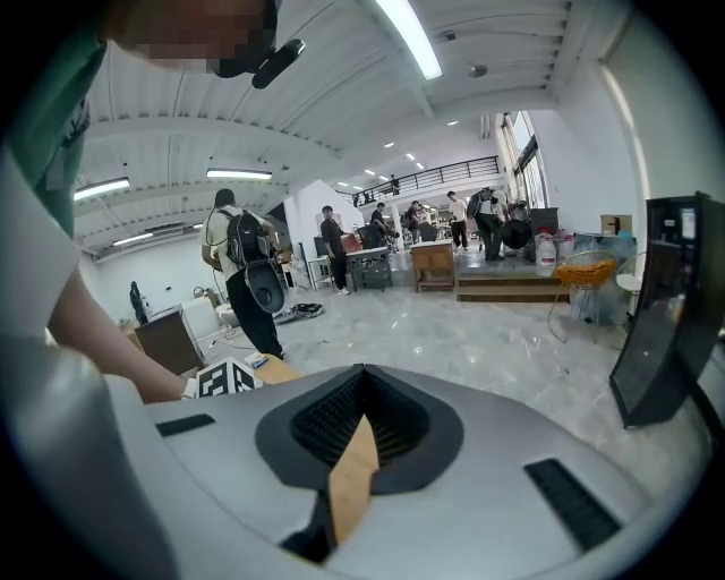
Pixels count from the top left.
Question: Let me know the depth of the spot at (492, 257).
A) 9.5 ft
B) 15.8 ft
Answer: A

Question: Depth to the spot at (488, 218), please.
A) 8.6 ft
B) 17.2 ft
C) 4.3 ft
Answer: A

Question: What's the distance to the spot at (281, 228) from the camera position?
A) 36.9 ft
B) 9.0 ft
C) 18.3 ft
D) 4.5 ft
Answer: C

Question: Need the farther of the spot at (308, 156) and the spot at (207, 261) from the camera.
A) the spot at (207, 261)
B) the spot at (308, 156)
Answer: B

